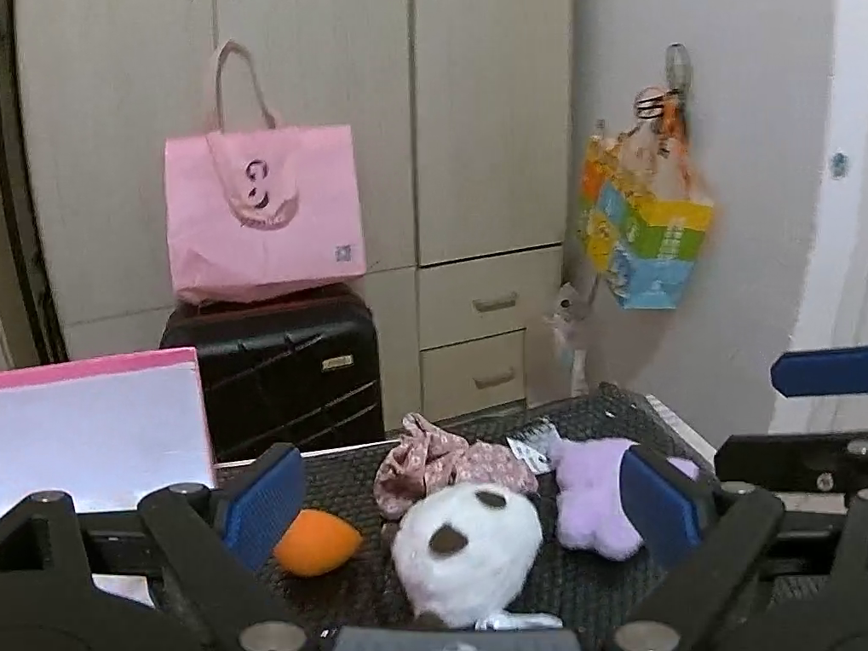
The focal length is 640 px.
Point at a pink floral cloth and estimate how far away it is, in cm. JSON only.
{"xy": [430, 458], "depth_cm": 38.5}
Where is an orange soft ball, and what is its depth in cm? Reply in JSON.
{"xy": [317, 544], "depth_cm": 33.4}
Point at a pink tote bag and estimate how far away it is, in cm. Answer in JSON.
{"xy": [265, 209], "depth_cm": 96.8}
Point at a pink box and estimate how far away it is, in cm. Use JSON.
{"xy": [108, 432], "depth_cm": 36.9}
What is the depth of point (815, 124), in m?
0.70
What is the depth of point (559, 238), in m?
1.37
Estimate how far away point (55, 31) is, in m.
0.82
